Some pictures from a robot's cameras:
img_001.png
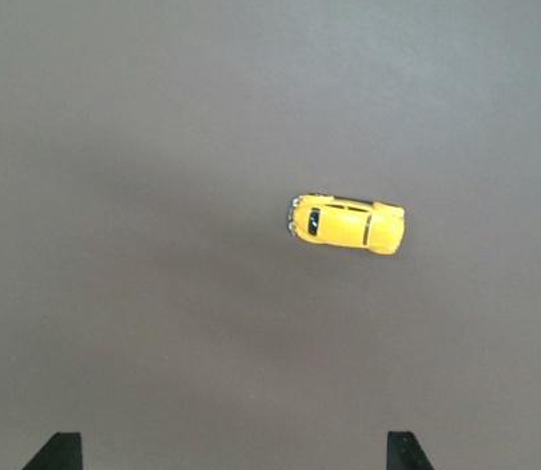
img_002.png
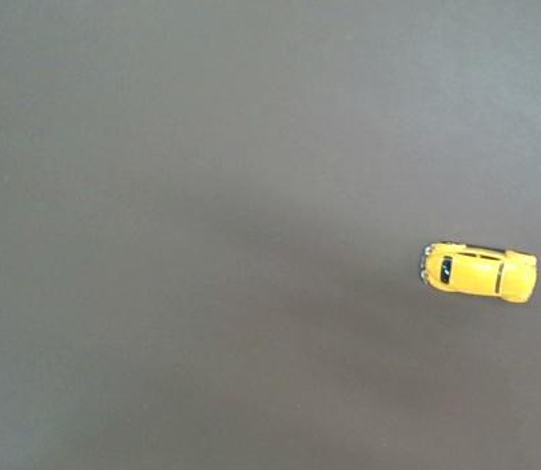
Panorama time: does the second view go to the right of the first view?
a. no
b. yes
a
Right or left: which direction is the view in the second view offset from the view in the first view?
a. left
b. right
a
